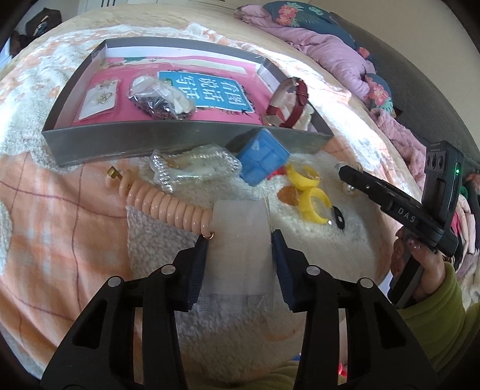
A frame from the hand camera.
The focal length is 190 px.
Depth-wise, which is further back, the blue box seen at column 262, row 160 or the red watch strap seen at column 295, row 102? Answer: red watch strap
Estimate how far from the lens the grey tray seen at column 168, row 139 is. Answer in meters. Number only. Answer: 0.127
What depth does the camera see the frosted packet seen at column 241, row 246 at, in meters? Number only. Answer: 0.108
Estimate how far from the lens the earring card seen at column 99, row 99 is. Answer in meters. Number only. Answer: 0.128
